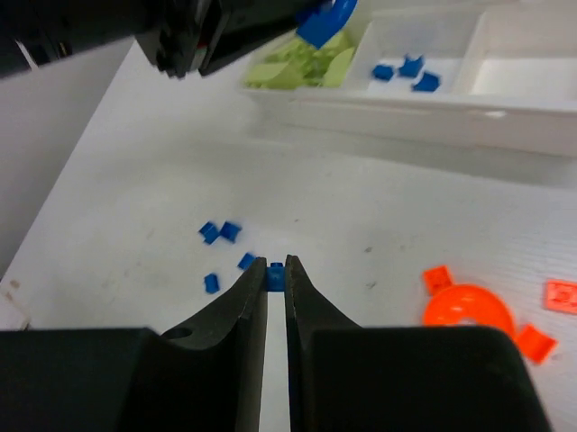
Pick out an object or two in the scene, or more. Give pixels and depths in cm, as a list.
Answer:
- tiny blue brick (276, 275): 14.3 cm

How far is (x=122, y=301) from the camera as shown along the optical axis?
0.378 meters

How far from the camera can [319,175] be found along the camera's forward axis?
0.313 metres

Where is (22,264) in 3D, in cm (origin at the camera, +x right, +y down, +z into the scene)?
(-39.1, 6.7, 51.5)

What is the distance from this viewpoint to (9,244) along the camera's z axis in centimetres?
59.3

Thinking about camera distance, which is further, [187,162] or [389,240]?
[187,162]

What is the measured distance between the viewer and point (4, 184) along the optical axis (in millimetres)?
573

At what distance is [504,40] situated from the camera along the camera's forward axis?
0.255 meters

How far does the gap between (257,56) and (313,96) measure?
9.9cm

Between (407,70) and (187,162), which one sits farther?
(187,162)

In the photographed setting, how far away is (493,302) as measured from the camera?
19.7cm

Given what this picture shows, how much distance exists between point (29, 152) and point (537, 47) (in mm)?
701

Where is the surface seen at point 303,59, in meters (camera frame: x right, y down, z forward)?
(0.012, -0.150, 0.336)

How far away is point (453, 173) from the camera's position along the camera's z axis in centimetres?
25.5

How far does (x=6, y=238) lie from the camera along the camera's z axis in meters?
0.590

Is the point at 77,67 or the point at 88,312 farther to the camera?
the point at 77,67

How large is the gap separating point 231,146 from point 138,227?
5.72 inches

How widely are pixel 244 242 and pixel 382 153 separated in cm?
14.3
